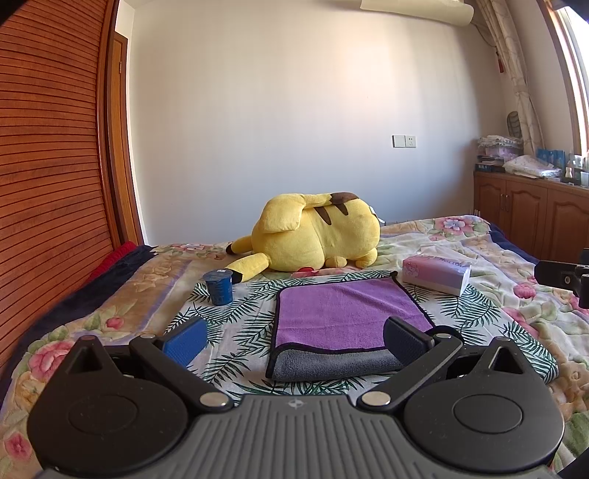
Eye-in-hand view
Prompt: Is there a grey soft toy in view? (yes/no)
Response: no

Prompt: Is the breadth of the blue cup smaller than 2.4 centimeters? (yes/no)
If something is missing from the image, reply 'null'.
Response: no

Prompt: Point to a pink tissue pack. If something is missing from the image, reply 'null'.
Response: 436,275

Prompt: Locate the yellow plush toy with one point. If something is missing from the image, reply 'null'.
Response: 317,236

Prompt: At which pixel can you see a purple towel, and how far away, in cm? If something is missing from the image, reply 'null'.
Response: 346,313, 51.1 centimeters

